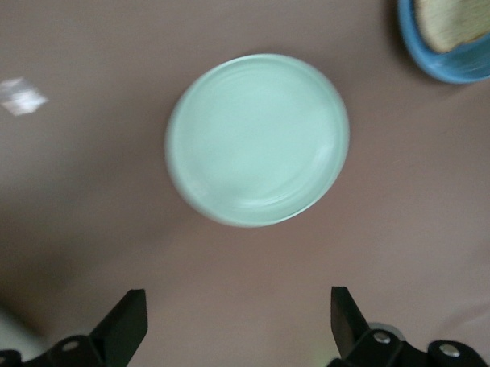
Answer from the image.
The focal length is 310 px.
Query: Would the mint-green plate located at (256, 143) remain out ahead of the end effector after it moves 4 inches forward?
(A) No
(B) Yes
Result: B
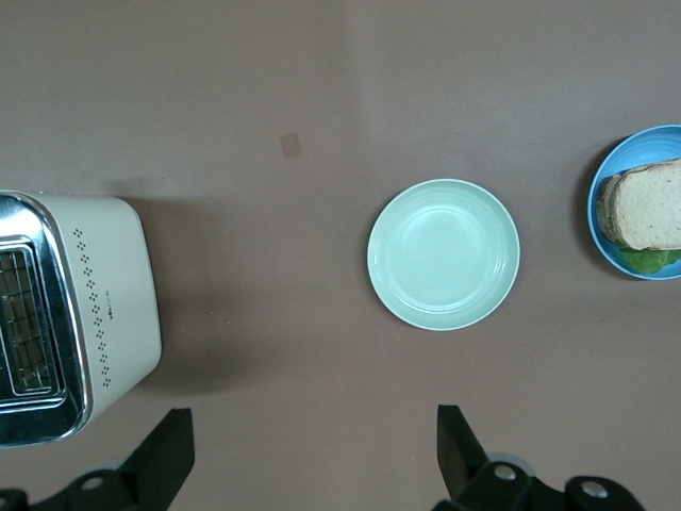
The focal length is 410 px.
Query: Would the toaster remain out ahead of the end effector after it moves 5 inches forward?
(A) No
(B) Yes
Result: B
